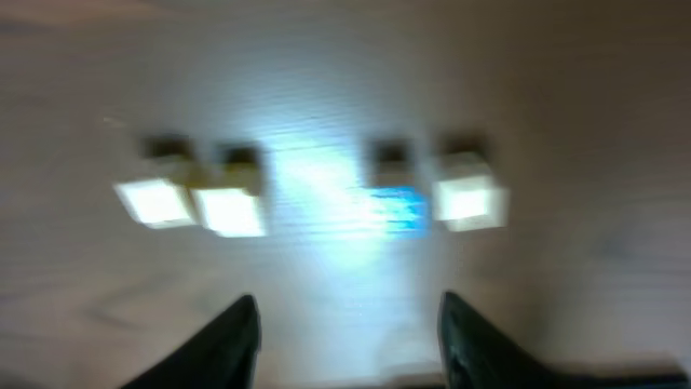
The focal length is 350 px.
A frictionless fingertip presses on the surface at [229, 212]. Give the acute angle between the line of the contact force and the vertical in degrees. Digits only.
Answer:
1
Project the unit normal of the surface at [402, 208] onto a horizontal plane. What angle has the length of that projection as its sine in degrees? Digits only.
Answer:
9
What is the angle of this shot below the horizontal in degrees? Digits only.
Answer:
57
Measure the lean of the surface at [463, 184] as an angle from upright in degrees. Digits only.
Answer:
10
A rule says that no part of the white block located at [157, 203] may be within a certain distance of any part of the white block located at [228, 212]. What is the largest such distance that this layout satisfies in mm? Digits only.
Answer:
11
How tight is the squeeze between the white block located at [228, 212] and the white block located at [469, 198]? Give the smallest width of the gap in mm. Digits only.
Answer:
107
